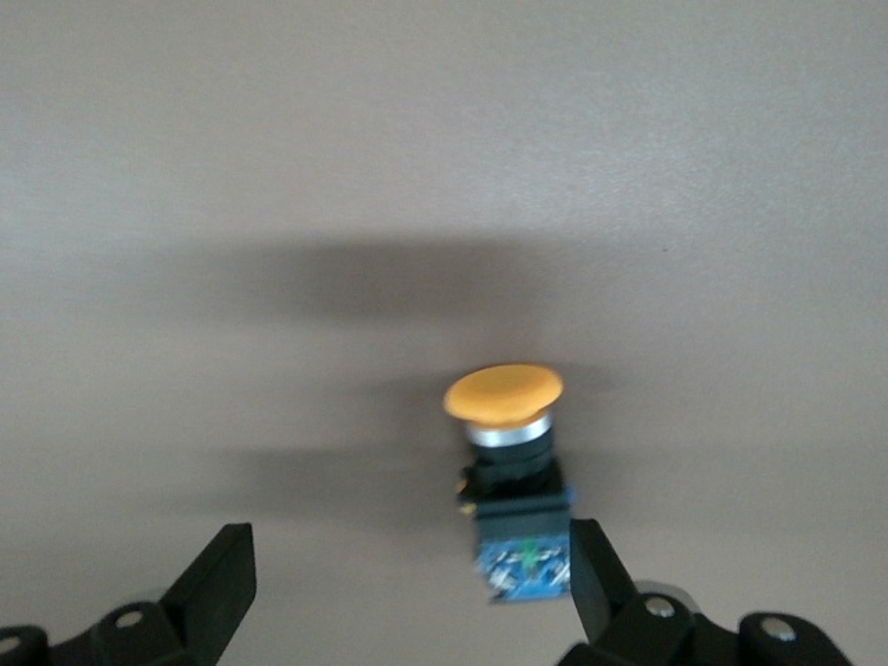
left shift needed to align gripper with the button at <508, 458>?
No
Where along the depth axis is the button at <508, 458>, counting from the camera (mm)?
From where the picture was taken, the button at <508, 458> is about 184 millimeters away.
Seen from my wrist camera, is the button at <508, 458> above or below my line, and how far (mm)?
The vertical component of the button at <508, 458>'s offset from the gripper axis, in the wrist image, is 15 millimeters up.
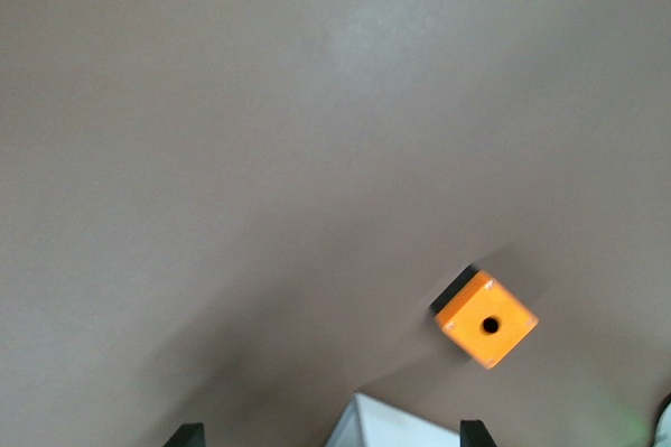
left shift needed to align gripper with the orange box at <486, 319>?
No
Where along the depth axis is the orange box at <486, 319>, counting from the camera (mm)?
From where the picture was taken, the orange box at <486, 319> is about 470 millimeters away.
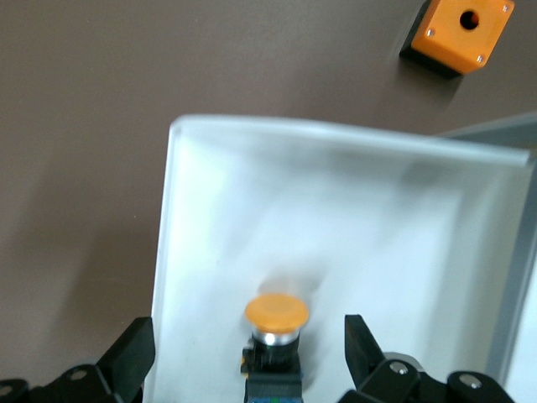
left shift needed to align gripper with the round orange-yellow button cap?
No
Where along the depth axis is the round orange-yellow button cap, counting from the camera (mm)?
From where the picture was taken, the round orange-yellow button cap is about 209 millimeters away.
